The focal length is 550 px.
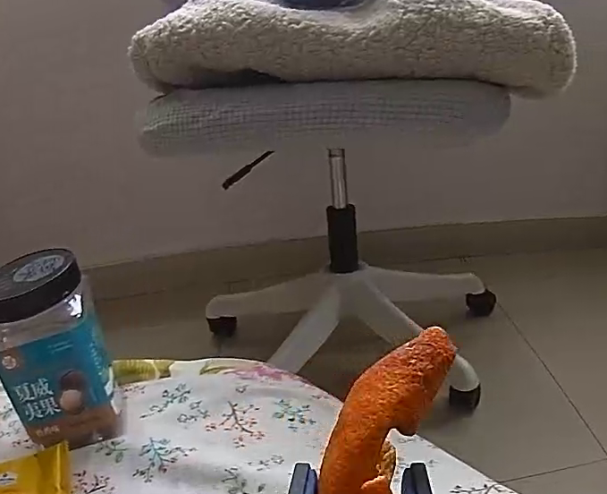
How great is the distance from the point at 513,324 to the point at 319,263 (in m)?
0.52

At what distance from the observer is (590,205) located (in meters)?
1.35

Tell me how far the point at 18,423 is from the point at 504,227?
1.21 metres

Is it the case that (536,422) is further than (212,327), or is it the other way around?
(212,327)

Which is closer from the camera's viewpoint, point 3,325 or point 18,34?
point 3,325

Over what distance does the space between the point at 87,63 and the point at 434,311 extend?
0.96 meters

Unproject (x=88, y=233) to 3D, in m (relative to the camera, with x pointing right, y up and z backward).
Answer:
(-0.535, 0.050, -1.311)

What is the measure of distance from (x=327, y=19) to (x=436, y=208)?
82.0 cm

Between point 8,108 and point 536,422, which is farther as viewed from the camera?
point 8,108

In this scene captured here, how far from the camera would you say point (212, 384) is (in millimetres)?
505

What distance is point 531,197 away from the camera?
52.98 inches

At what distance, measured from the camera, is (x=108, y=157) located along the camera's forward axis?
4.107ft

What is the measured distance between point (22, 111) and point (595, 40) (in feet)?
4.59

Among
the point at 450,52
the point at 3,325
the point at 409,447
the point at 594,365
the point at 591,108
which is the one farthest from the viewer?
the point at 591,108

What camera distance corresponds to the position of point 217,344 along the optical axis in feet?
3.60

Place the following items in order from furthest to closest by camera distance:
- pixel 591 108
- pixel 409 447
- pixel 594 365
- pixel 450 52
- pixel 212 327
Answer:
pixel 591 108 > pixel 212 327 > pixel 594 365 > pixel 450 52 > pixel 409 447

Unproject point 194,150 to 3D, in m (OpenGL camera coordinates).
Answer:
(-0.132, 0.119, -0.657)

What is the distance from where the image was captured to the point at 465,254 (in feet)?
4.50

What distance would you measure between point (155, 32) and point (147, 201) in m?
0.69

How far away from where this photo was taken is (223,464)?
39.6 centimetres

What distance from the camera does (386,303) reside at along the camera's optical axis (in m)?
0.90

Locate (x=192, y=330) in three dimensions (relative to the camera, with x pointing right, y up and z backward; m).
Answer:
(-0.239, -0.173, -1.160)

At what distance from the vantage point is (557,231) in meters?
1.36
